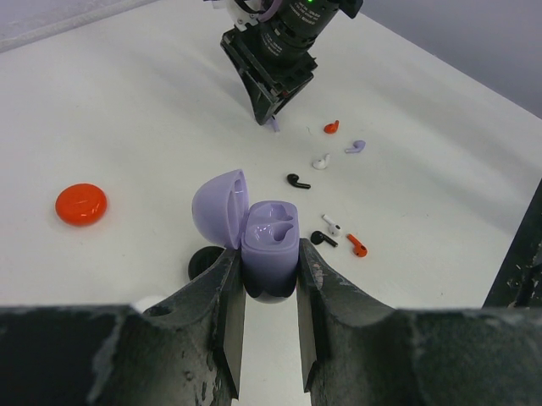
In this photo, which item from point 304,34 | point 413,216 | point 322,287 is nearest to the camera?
point 322,287

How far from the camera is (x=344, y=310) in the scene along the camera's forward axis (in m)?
0.07

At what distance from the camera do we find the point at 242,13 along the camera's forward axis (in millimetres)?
358

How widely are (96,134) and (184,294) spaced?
40.2 cm

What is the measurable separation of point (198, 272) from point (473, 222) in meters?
0.36

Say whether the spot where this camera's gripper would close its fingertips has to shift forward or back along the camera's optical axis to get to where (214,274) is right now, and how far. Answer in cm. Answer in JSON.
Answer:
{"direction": "back", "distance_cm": 4.7}

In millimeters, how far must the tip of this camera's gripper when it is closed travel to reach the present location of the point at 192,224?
240

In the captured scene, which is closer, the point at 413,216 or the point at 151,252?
the point at 151,252

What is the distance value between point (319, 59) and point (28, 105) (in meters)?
0.45

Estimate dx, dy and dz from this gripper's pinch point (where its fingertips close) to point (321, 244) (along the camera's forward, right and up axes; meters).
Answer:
(0.235, 0.055, -0.030)

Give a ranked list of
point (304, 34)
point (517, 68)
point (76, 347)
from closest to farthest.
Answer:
point (76, 347), point (304, 34), point (517, 68)

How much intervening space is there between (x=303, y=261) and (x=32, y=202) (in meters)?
0.36

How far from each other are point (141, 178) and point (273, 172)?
0.16 m

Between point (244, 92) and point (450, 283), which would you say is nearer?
point (450, 283)

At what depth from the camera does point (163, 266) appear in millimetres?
340

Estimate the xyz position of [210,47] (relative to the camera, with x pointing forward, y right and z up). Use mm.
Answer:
(547, -109, 258)

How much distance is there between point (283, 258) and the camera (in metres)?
0.11

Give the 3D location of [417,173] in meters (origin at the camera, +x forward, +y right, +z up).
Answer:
(0.469, 0.201, 0.041)

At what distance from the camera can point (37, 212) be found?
34.9 centimetres

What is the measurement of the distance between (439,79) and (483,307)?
0.42 metres

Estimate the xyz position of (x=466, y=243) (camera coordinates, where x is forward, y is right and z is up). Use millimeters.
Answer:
(419, 243, -52)

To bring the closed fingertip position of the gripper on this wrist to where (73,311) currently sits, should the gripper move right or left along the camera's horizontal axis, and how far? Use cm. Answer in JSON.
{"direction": "left", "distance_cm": 1.9}

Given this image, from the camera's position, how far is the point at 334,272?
4.10 inches

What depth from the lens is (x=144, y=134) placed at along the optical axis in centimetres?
42.7

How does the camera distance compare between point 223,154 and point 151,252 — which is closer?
point 151,252

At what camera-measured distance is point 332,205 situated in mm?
417

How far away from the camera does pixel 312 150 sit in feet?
1.51
